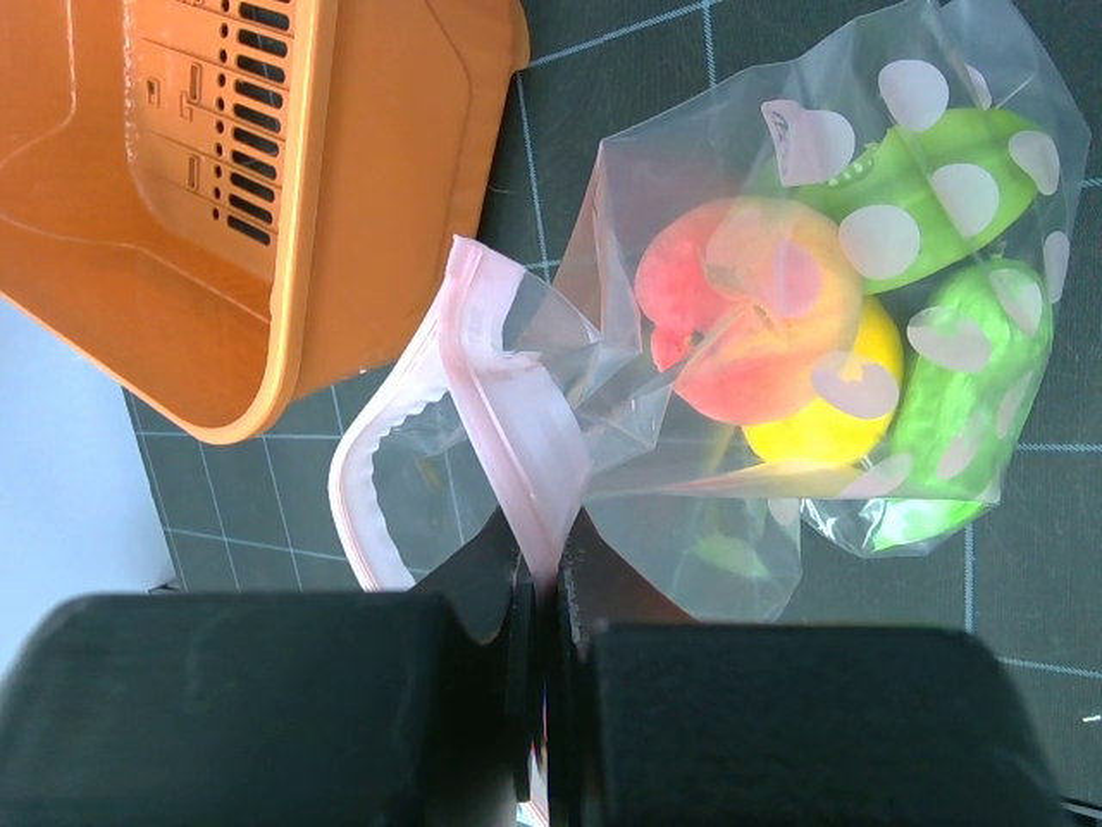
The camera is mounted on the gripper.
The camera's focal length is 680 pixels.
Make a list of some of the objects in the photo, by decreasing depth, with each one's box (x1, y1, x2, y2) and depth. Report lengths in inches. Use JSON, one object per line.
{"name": "orange plastic basket", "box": [0, 0, 529, 443], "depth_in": 19.4}
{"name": "green toy pea pod", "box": [749, 109, 1059, 295], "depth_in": 9.9}

